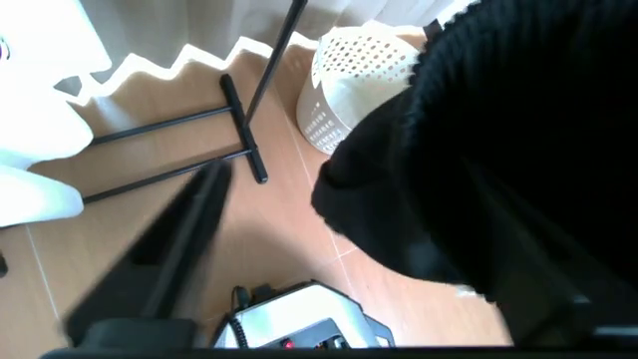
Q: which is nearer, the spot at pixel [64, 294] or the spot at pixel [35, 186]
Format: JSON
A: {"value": "spot at pixel [35, 186]"}
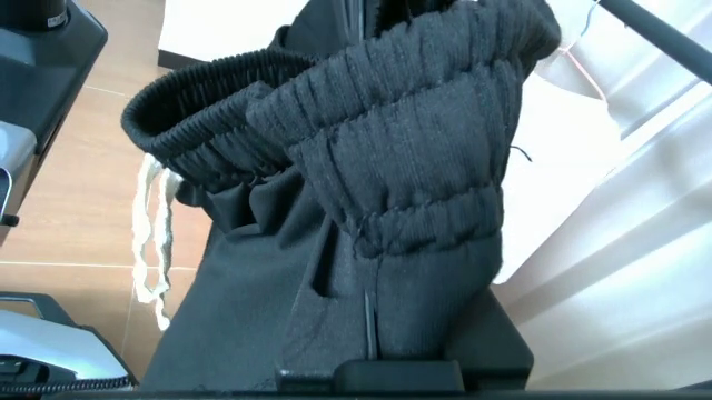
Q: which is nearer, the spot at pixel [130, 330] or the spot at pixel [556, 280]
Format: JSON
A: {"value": "spot at pixel [556, 280]"}
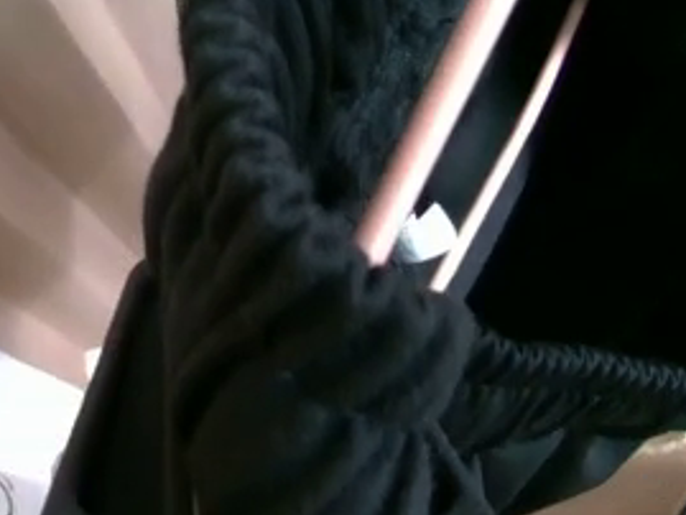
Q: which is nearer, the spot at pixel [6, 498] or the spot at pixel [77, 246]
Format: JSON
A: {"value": "spot at pixel [6, 498]"}
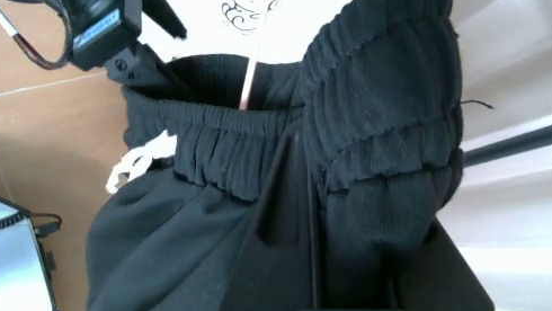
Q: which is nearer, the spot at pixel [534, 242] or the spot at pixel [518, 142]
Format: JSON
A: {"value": "spot at pixel [518, 142]"}
